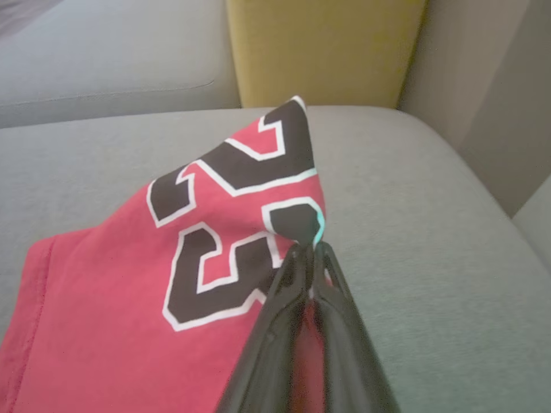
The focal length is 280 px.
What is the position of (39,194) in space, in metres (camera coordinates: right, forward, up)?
(-0.229, 0.295, 0.011)

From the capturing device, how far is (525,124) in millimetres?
392

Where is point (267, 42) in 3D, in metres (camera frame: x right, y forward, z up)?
(-0.011, 0.459, 0.253)

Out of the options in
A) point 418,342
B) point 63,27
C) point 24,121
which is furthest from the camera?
point 63,27

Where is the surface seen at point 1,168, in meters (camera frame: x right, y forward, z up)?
(-0.297, 0.331, 0.040)

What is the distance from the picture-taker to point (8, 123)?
55.0 centimetres

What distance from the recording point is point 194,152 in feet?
1.135

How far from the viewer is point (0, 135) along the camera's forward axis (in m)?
0.392

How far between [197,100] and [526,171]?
617 millimetres

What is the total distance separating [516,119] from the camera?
1.265 ft

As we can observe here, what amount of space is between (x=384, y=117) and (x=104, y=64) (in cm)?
53.4

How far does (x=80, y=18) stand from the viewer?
0.784m

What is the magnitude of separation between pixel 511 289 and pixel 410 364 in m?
0.114

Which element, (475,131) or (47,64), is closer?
(475,131)

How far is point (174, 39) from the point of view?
27.34 inches

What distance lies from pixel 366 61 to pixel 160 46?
1.468 ft

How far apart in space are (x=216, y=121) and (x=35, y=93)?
385 mm

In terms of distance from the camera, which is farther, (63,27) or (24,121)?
(63,27)

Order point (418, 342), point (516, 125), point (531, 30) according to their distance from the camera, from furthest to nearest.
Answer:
1. point (516, 125)
2. point (531, 30)
3. point (418, 342)

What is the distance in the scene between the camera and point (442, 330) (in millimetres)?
188

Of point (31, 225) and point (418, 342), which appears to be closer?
point (418, 342)

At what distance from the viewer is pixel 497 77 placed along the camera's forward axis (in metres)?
0.345

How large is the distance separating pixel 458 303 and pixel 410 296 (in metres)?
0.037
